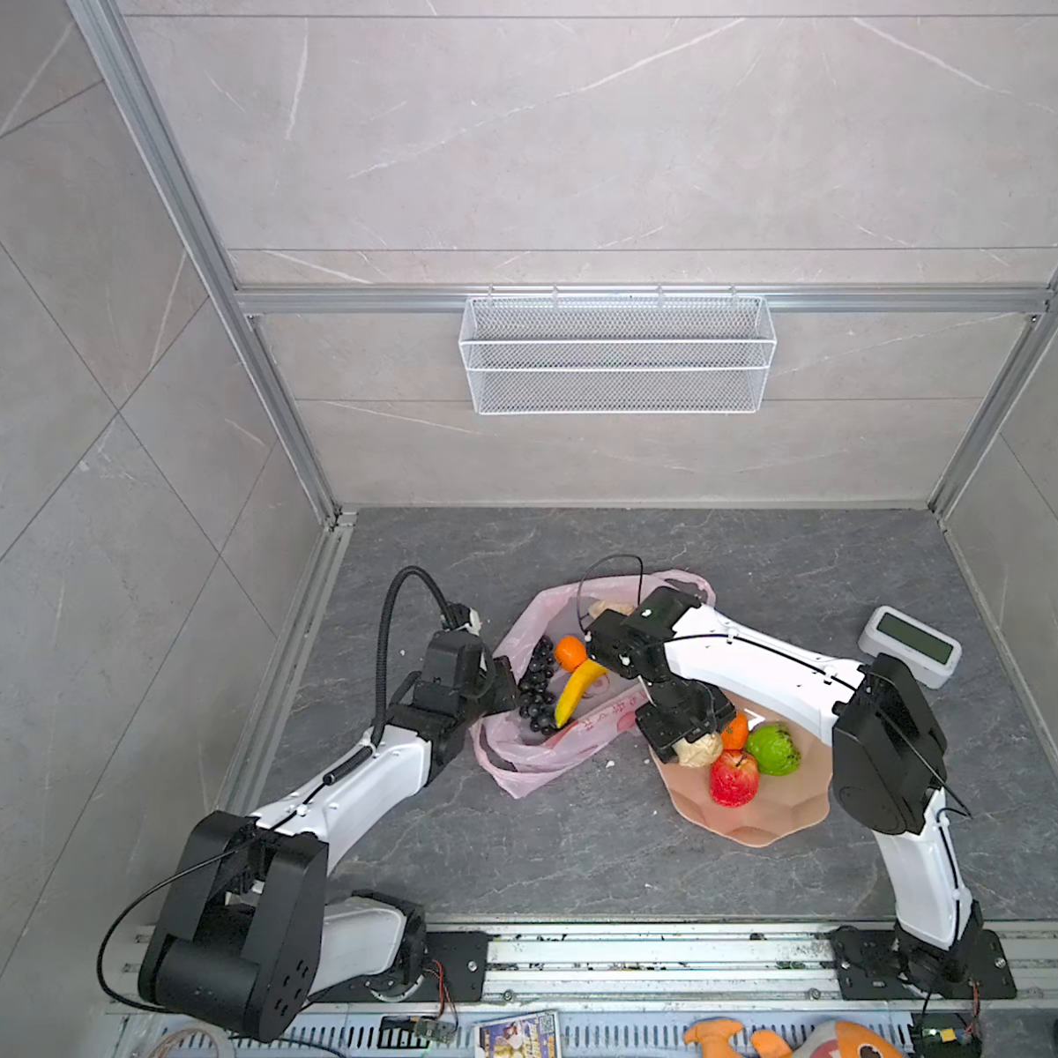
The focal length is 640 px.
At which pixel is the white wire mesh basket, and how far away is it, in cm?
(517, 361), 90.1 cm
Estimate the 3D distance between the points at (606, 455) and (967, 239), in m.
0.632
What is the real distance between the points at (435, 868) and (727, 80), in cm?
102.0
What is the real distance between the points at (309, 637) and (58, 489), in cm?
46.0
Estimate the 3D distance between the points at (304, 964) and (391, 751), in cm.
17.8
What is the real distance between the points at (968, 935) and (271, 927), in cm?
63.5
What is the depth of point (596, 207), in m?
0.852
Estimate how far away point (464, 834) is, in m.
0.849
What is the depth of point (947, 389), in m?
1.074
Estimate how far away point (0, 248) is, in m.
0.599
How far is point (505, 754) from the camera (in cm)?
83.1
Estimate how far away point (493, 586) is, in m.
1.112
